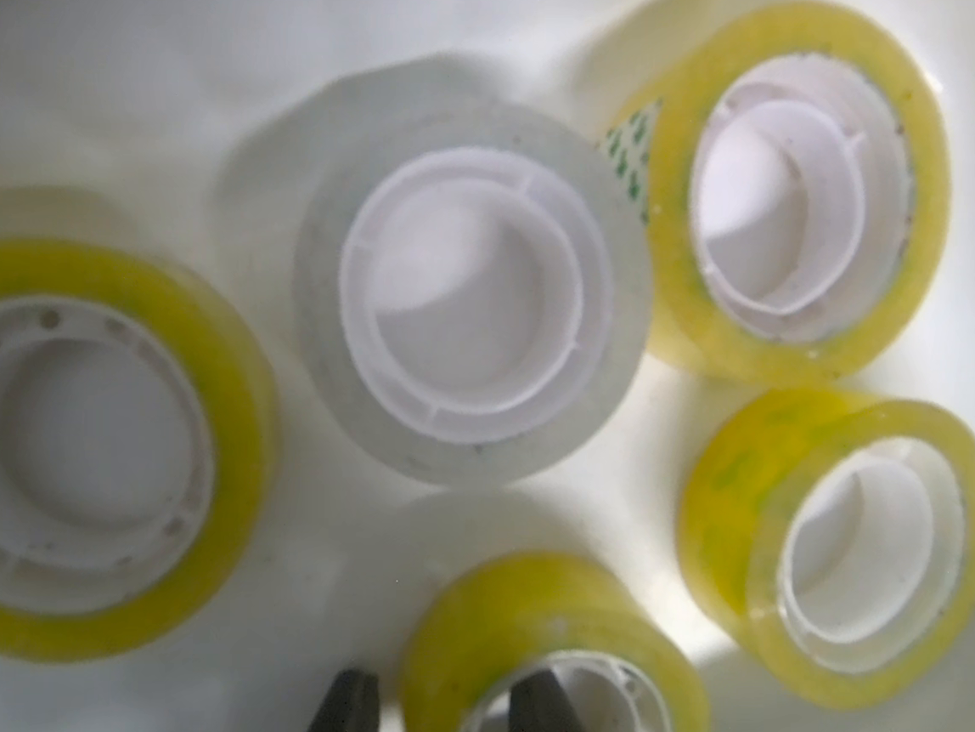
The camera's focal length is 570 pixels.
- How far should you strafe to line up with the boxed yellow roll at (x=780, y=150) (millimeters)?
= 52 right
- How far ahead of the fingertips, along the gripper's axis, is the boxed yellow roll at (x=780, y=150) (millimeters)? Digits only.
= 30
